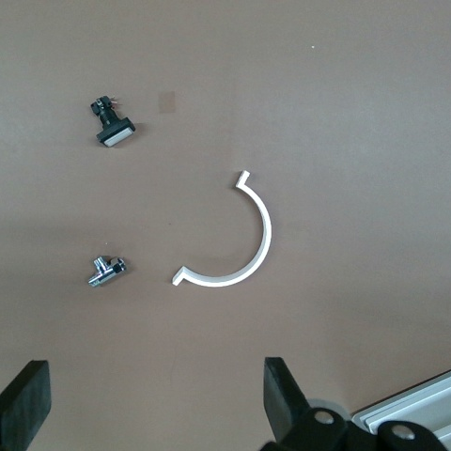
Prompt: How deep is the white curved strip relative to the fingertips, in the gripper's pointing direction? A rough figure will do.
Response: 37 cm

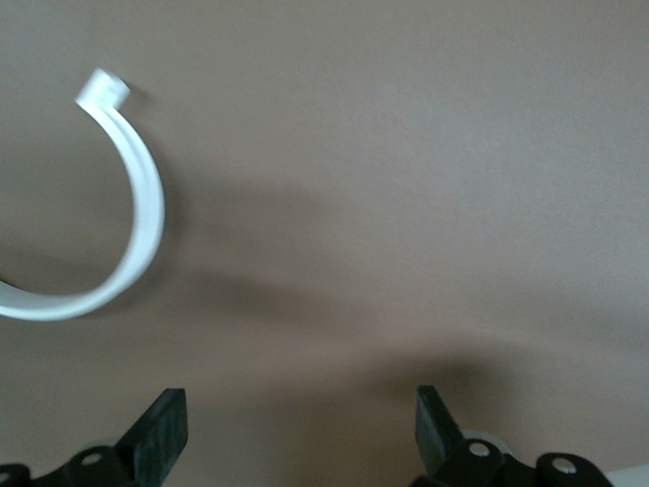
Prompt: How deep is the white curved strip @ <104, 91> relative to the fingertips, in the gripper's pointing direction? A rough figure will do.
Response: 9 cm

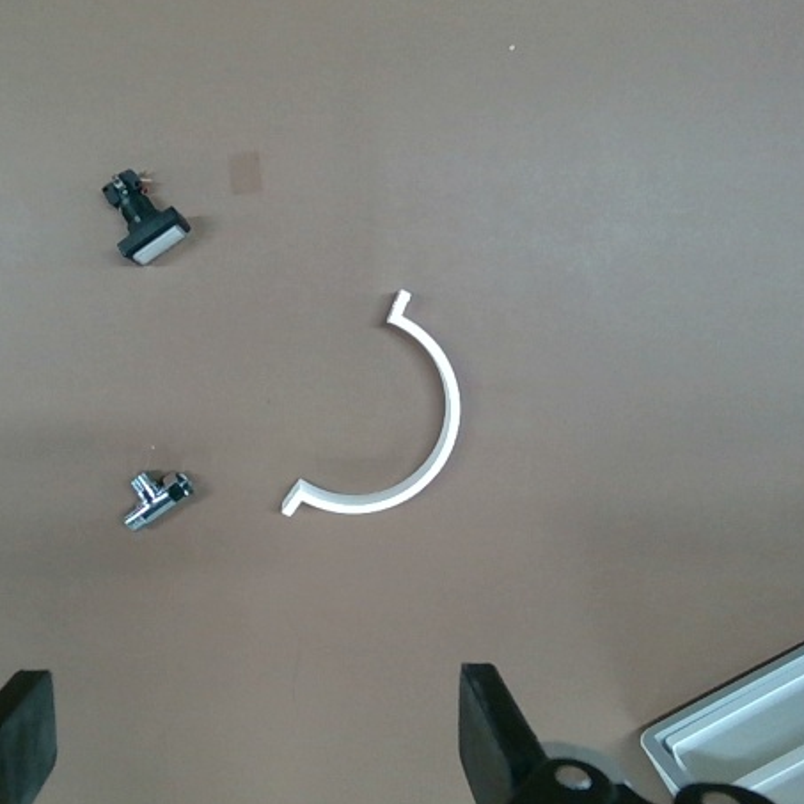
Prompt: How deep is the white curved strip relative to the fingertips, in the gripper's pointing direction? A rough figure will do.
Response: 37 cm

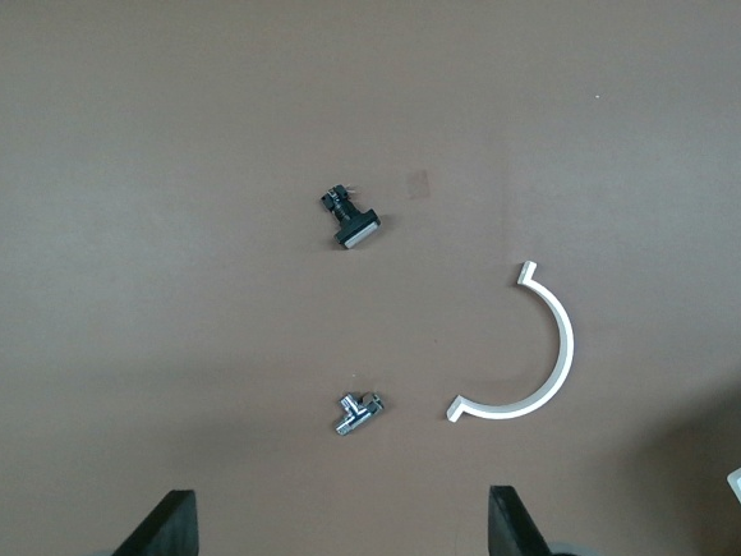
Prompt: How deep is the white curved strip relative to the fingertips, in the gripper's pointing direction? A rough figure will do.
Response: 37 cm

